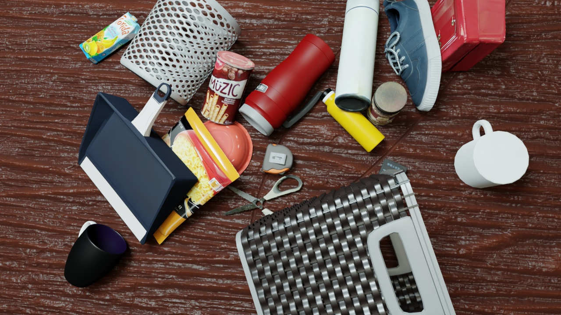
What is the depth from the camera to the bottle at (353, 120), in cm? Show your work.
Edges: (323, 91), (377, 145)
Real size parallel to the image plane: about 14.6 cm
Apparent size = sqrt((377 - 323)^2 + (145 - 91)^2) = 76 px
Focal length: about 400 px
Depth = focal length * real size / apparent size = 400 * 14.6 / 76 = 76.8 cm
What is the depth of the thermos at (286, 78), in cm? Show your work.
Edges: (324, 41), (250, 124)
Real size parallel to the image plane: about 21.6 cm
Apparent size = sqrt((324 - 250)^2 + (124 - 41)^2) = 111 px
Depth = focal length * real size / apparent size = 400 * 21.6 / 111 = 77.8 cm
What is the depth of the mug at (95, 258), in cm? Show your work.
Edges: (109, 227), (79, 287)
Real size parallel to the image plane: about 12.8 cm
Apparent size = sqrt((109 - 79)^2 + (287 - 227)^2) = 67 px
Depth = focal length * real size / apparent size = 400 * 12.8 / 67 = 76.4 cm
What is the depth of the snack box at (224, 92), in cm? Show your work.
Edges: (238, 53), (215, 123)
Real size parallel to the image plane: about 13.8 cm
Apparent size = sqrt((238 - 215)^2 + (123 - 53)^2) = 74 px
Depth = focal length * real size / apparent size = 400 * 13.8 / 74 = 74.6 cm
